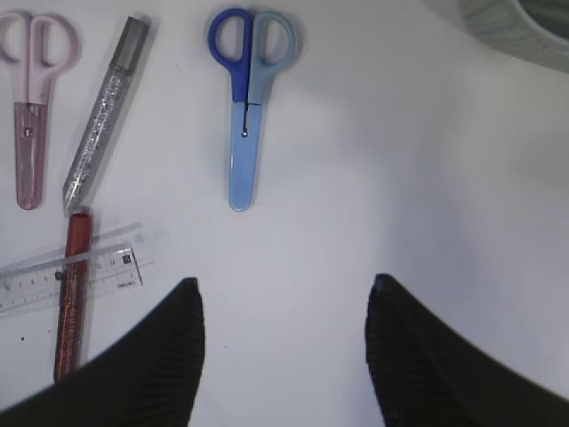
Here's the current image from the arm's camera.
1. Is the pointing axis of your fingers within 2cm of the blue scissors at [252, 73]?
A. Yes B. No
B. No
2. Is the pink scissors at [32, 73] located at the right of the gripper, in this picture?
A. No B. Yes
A. No
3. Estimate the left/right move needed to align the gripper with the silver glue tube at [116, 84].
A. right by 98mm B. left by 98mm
B. left by 98mm
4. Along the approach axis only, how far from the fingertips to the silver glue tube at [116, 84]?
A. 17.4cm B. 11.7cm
A. 17.4cm
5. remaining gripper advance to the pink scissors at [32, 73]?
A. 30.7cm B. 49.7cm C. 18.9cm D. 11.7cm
C. 18.9cm
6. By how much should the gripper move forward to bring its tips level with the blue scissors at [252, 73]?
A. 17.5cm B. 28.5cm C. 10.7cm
A. 17.5cm
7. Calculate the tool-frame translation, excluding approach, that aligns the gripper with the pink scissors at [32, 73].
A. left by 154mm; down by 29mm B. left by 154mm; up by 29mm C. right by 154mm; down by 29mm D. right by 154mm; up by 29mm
B. left by 154mm; up by 29mm
